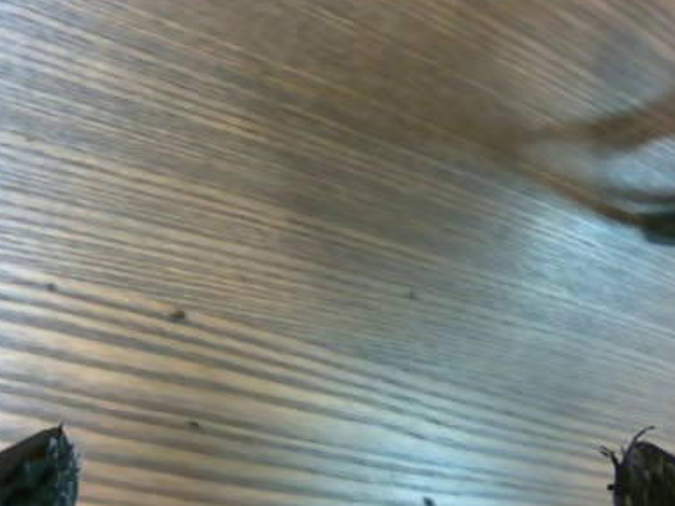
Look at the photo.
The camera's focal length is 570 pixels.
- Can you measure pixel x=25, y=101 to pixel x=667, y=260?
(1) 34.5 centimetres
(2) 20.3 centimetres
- 2
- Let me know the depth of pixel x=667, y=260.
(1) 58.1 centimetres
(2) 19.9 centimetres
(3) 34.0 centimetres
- 2
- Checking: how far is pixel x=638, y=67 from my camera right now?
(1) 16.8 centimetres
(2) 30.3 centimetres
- 1
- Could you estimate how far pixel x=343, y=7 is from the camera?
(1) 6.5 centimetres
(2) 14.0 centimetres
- 2
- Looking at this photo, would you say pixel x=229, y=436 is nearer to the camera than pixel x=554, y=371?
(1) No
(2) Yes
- 2
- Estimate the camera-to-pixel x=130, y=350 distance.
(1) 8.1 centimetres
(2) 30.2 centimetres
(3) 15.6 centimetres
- 3
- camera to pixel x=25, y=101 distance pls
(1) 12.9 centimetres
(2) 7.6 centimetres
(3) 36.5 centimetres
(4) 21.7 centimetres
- 1
